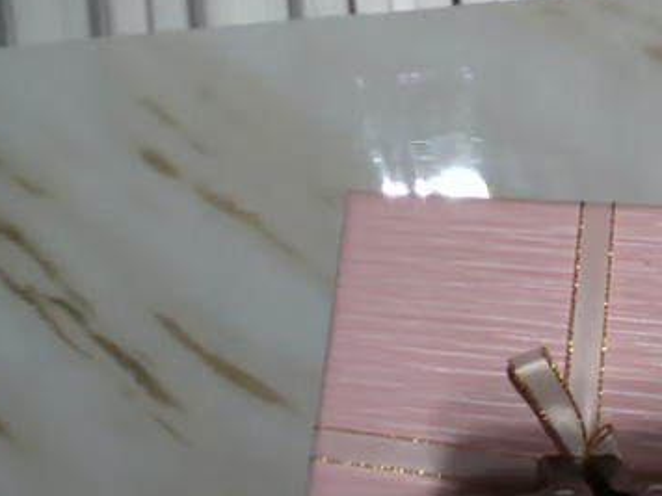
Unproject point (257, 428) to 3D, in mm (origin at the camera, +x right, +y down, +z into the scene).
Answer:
(-32, 78, 369)

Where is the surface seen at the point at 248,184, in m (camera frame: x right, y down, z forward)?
(-0.036, -0.028, 0.379)

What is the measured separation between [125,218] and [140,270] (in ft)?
0.079

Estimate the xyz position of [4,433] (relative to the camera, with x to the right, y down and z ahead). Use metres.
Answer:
(-0.141, 0.082, 0.387)

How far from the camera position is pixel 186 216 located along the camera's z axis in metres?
0.382

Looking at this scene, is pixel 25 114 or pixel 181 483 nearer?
pixel 181 483

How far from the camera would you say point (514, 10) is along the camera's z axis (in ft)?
1.202

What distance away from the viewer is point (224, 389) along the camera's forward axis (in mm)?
373

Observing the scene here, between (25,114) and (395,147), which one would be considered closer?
(395,147)

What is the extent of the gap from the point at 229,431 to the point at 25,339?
0.099 meters

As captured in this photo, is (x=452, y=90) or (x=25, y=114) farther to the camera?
(x=25, y=114)

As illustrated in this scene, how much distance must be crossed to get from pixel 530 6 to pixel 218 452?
0.237m

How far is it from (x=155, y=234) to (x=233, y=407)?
0.274 feet

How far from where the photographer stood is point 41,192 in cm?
39.4

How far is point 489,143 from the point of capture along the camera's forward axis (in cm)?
36.3

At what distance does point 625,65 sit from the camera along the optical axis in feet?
1.169

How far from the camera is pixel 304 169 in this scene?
375mm

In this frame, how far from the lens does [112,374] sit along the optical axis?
38.2cm

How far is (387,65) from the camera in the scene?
0.373 meters

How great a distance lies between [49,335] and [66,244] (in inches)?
1.60

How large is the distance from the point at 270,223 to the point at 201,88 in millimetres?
68
